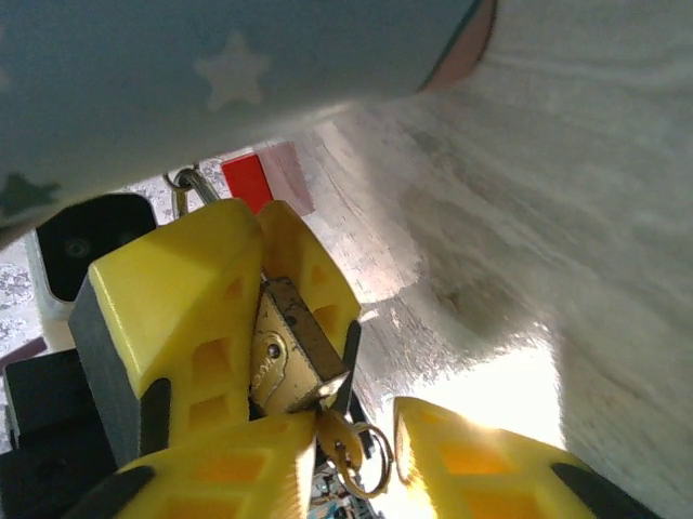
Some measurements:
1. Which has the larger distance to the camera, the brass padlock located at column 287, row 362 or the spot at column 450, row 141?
The brass padlock located at column 287, row 362
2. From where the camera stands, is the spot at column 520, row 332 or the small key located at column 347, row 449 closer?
The spot at column 520, row 332
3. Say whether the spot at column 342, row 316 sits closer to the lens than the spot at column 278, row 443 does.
No
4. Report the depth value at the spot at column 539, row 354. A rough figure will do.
0.06 meters
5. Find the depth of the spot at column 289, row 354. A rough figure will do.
0.09 meters
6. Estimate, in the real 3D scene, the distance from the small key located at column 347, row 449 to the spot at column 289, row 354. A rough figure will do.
0.03 meters
